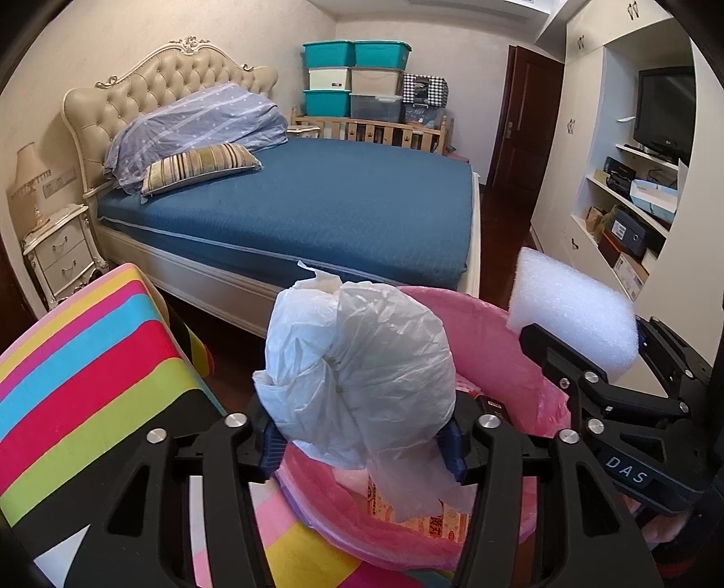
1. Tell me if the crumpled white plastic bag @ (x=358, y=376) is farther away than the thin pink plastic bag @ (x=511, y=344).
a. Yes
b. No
b.
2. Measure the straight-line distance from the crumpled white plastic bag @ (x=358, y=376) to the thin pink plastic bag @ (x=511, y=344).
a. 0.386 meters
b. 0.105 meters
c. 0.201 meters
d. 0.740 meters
c.
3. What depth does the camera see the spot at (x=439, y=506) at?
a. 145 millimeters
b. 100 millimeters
b.
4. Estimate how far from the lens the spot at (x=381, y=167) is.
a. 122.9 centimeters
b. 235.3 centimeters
a.
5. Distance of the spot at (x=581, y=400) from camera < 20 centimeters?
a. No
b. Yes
b.
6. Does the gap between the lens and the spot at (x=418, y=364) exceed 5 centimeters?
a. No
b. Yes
b.
